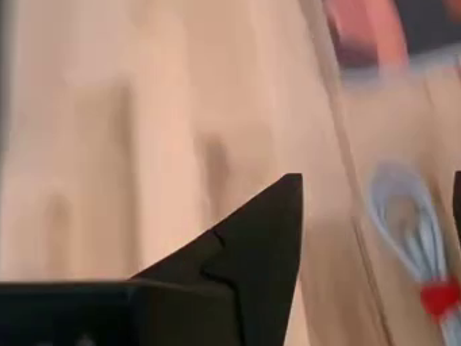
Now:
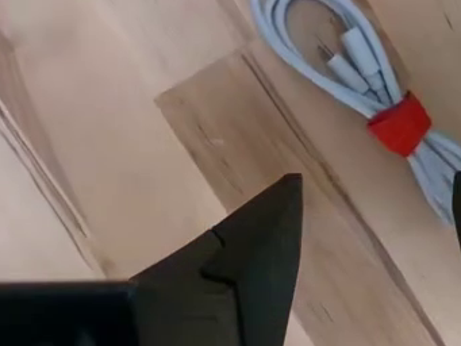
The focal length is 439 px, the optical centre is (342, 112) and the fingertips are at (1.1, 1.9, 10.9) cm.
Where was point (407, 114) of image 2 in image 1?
[448, 293]
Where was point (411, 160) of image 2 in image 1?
[443, 328]
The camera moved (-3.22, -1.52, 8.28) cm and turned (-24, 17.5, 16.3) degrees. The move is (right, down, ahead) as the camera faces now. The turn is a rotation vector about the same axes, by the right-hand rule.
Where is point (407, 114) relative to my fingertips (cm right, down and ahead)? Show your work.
Same point in image 1: (448, 293)
Lens distortion: small
Corrected for the turn = (448, 293) rotated by (24, -17.5, -16.3) degrees = (326, 84)
Disparity in x = 326 − 407 = -81 px
Pixels from centre = 326 − 342 = -16 px
Depth = (focal length × move right − pixels from centre × move ahead) ÷ disparity = (439 × (-3.22) − (-16) × 8.28) ÷ (-81) = (-1413.58 − (-132.48)) ÷ (-81) = -1281.1 ÷ (-81) = 15.8 cm
Right of the camera = (x − centre x) × depth ÷ focal length = (407 − 342) × 15.8 ÷ 439 = 2.3 cm
Down from the camera = (y − centre y) × depth ÷ focal length = (114 − 112) × 15.8 ÷ 439 = 0.1 cm
Offset = (right, down, depth) − fingertips = (2.3, 0.1, 15.8) − (1.1, 1.9, 10.9) = (1.2, -1.8, 4.9) cm
Between the fingers? no
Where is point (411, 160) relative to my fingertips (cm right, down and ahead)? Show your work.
Same point in image 1: (443, 328)
Lens distortion: small
Corrected for the turn = (443, 328) rotated by (24, -17.5, -16.3) degrees = (329, 113)
Disparity in x = 329 − 411 = -82 px
Pixels from centre = 329 − 342 = -13 px
Depth = (focal length × move right − pixels from centre × move ahead) ÷ disparity = (439 × (-3.22) − (-13) × 8.28) ÷ (-82) = (-1413.58 − (-107.64)) ÷ (-82) = -1305.94 ÷ (-82) = 15.9 cm
Right of the camera = (x − centre x) × depth ÷ focal length = (411 − 342) × 15.9 ÷ 439 = 2.5 cm
Down from the camera = (y − centre y) × depth ÷ focal length = (160 − 112) × 15.9 ÷ 439 = 1.7 cm
Offset = (right, down, depth) − fingertips = (2.5, 1.7, 15.9) − (1.1, 1.9, 10.9) = (1.4, -0.2, 5.0) cm
Between the fingers? no
